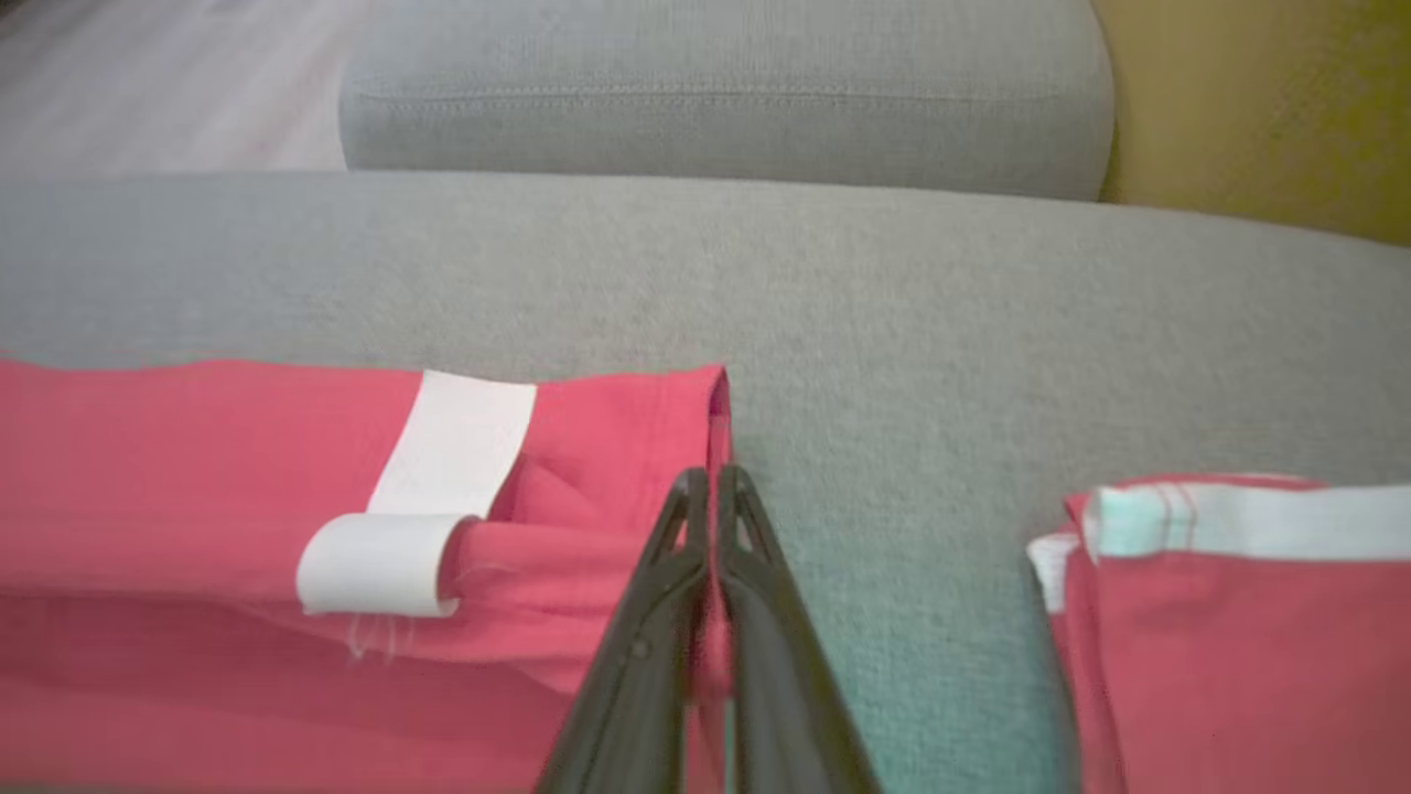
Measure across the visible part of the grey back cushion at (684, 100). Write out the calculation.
True span: about 51.1 cm
Endpoints: (342, 100), (1113, 100)
Apparent span = 1113 - 342 = 771 px
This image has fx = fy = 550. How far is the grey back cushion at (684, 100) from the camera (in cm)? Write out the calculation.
Depth = focal length * true span / apparent span = 550 * 51.1 / 771 = 36.5 cm
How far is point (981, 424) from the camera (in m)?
0.170
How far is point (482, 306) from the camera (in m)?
0.214
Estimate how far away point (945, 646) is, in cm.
13.7
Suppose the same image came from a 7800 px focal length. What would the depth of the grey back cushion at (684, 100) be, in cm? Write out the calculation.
Depth = focal length * true span / apparent span = 7800 * 51.1 / 771 = 517.0 cm
